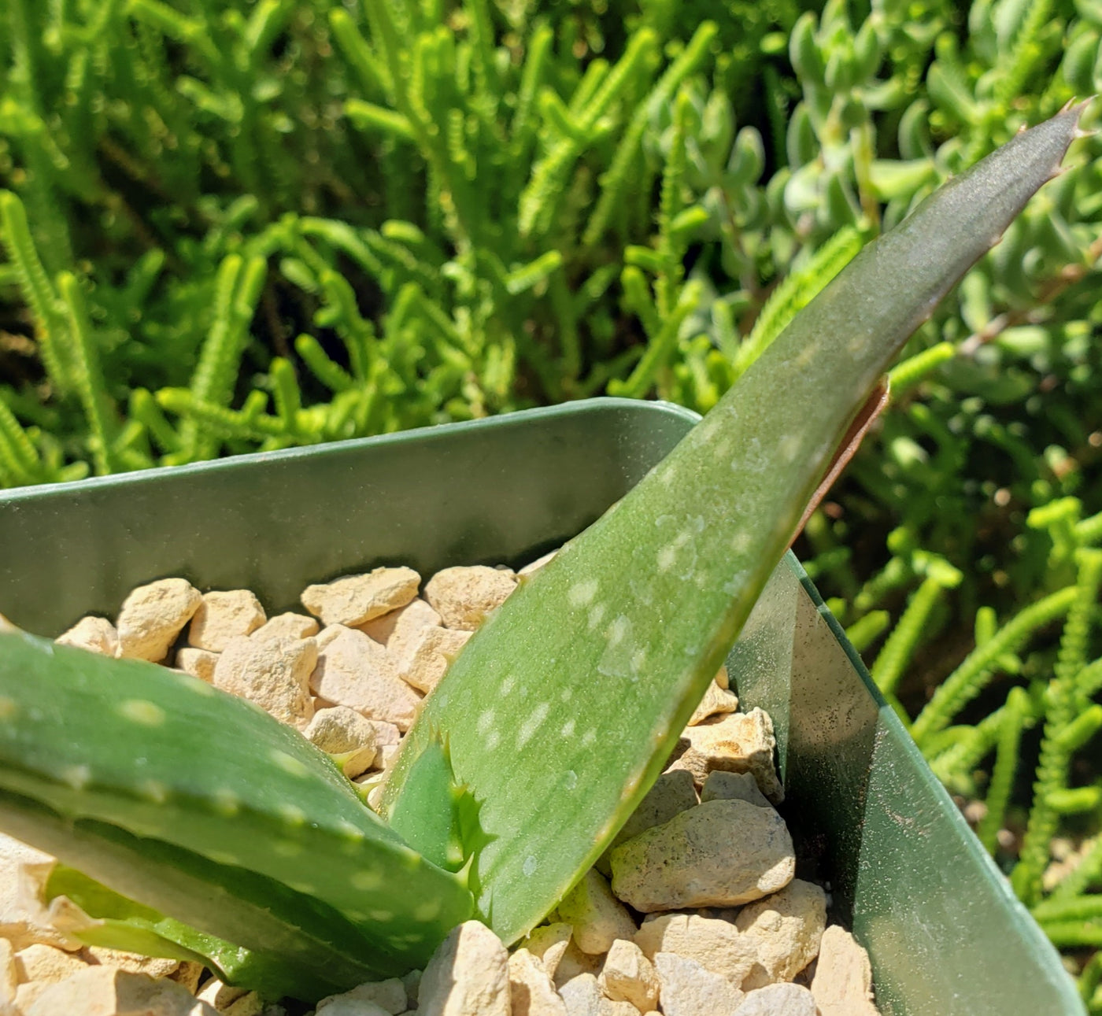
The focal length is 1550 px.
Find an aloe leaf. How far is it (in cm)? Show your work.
Location: (681, 563)
Endpoints: (476, 887), (1065, 113)
Span in the image = √((1065 − 476)² + (887 − 113)²) = 973 px
Physical span ≈ 8.9 cm
Distance from the camera = focal length × physical span ÷ span in the image = 1550 × 8.9 ÷ 973 = 14.2 cm
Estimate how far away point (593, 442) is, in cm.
19.9
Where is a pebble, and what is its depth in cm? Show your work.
Location: (705, 859)
Endpoints: (613, 877), (791, 842)
Span in the image = √((791 − 613)² + (877 − 842)²) = 181 px
Physical span ≈ 1.9 cm
Distance from the camera = focal length × physical span ÷ span in the image = 1550 × 1.9 ÷ 181 = 16.3 cm
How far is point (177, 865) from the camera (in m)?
0.132
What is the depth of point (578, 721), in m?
0.147
